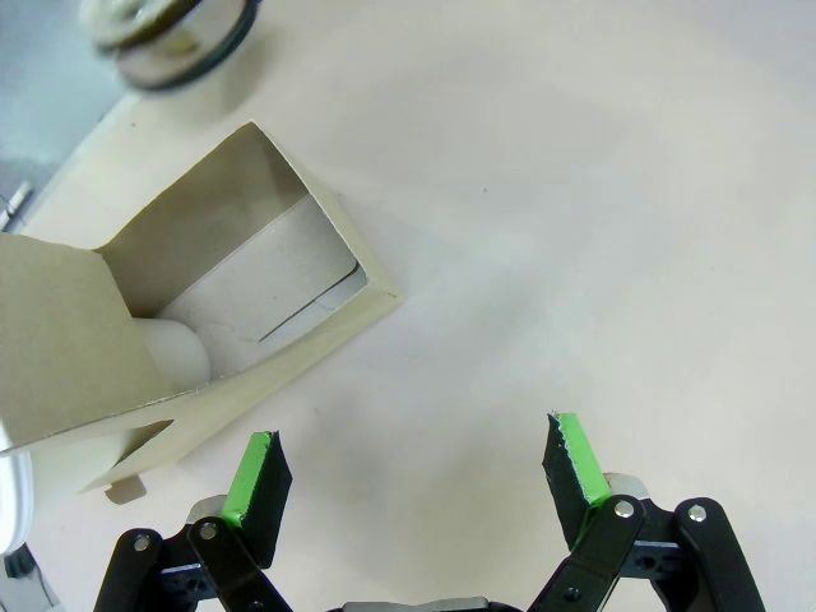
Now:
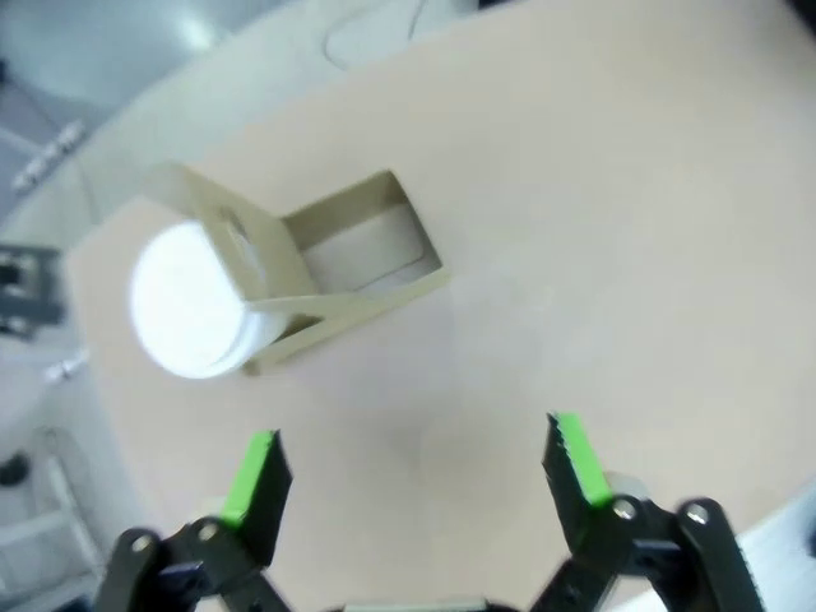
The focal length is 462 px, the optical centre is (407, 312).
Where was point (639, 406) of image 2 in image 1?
[729, 438]
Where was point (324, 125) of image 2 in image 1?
[196, 108]
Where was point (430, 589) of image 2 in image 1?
out of view
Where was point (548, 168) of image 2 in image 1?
[531, 98]
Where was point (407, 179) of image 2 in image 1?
[316, 154]
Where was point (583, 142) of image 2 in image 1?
[573, 54]
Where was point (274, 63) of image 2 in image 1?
hidden
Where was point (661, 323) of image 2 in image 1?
[742, 306]
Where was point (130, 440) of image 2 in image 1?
[53, 563]
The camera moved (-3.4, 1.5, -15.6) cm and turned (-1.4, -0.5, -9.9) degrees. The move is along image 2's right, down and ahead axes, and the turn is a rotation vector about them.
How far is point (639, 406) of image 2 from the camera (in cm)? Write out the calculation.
Same point in image 1: (729, 438)
Lens distortion: too large to triangulate
Depth ≈ 36.8 cm
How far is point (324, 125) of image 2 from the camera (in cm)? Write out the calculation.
Same point in image 1: (196, 108)
Lens distortion: too large to triangulate
Depth ≈ 42.9 cm
